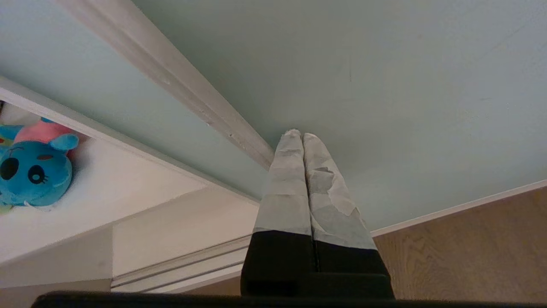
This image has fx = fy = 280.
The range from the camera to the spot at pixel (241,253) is 85 cm.
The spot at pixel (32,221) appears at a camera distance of 51 cm.
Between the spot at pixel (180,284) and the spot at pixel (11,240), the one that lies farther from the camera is the spot at pixel (180,284).
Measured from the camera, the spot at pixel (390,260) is 79 cm away.
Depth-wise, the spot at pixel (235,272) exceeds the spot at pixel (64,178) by 37 cm.
